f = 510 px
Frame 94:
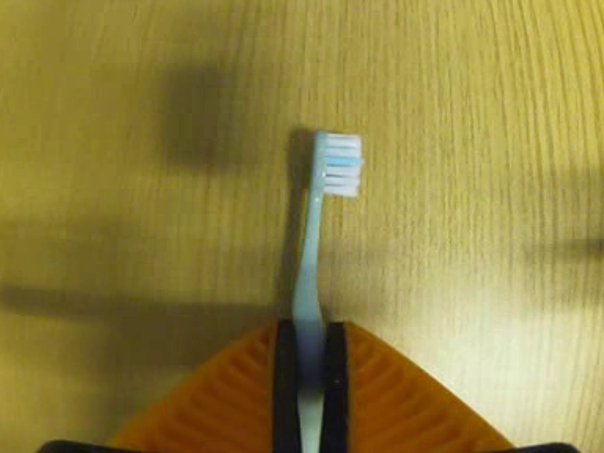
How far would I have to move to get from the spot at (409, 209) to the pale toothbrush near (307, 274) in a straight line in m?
0.042 metres
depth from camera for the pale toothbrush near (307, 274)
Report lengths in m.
0.160 metres
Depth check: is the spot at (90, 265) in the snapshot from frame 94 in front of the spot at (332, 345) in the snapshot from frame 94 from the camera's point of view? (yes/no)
no
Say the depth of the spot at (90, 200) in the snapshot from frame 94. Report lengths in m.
0.167 metres
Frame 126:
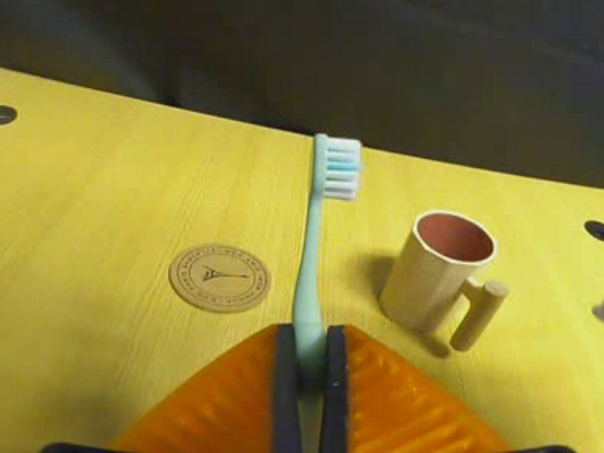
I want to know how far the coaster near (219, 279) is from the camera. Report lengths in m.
0.465 metres
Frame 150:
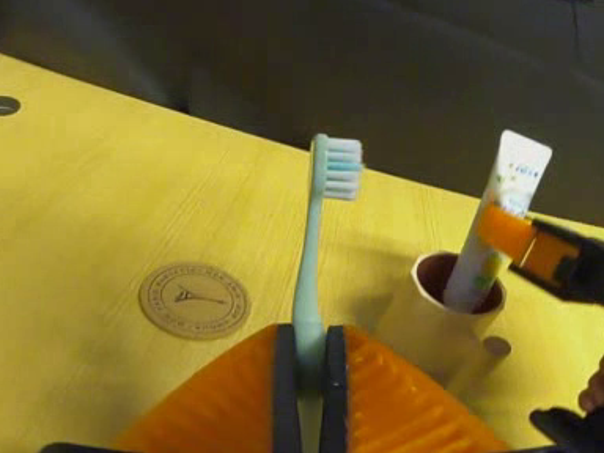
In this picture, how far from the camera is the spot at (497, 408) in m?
0.384 metres
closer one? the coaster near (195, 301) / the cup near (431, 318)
the cup
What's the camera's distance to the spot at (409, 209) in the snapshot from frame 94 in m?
0.167 metres
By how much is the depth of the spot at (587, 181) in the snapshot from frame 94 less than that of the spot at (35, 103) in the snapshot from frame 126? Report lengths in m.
0.446 metres
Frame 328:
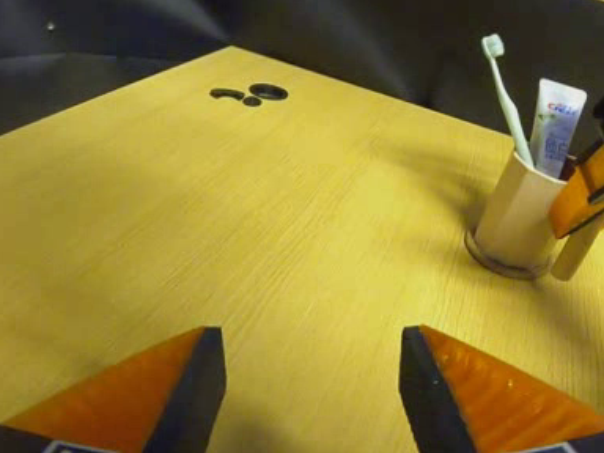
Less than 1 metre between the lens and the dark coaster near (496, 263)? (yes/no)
yes
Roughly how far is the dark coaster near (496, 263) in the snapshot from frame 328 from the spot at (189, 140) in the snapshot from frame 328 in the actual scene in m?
0.327 metres
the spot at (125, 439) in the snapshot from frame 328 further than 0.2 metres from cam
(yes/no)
no
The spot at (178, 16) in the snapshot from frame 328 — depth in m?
0.702 metres
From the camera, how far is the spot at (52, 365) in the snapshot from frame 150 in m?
0.319 metres
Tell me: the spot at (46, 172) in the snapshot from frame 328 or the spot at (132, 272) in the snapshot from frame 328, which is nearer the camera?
the spot at (132, 272) in the snapshot from frame 328
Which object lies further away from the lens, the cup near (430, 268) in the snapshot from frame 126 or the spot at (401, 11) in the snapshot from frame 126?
the spot at (401, 11) in the snapshot from frame 126
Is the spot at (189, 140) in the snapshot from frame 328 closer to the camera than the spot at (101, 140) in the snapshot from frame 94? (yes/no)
no
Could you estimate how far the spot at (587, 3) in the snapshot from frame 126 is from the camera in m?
0.503 metres
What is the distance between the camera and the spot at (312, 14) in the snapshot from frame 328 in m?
0.677 metres
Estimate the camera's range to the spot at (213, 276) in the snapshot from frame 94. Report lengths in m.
0.166 metres
